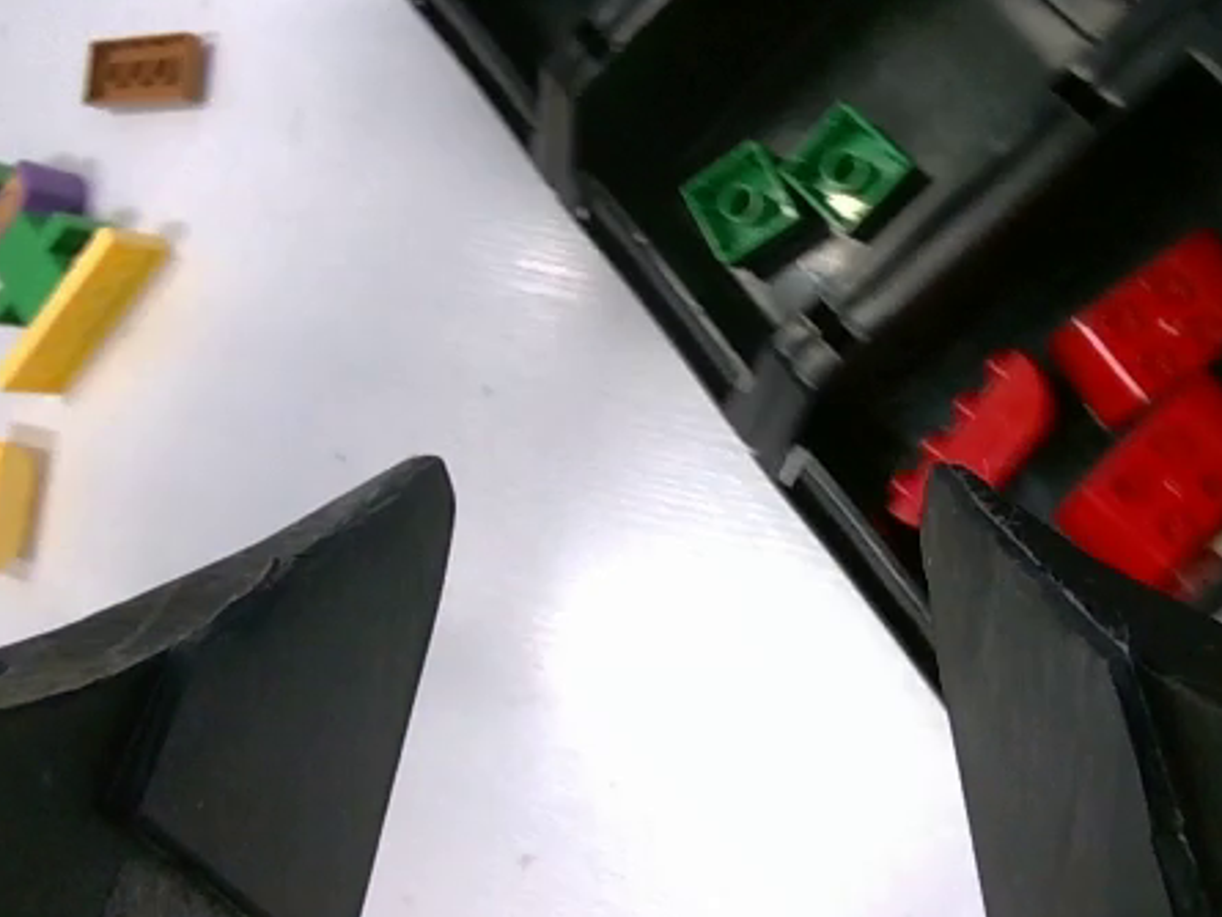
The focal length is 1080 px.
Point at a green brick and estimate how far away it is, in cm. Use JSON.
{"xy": [847, 168], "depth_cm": 36.1}
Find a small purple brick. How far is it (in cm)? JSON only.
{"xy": [42, 193], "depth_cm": 50.5}
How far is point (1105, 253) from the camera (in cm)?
34.6
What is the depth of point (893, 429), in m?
0.365
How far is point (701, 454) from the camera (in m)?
0.395
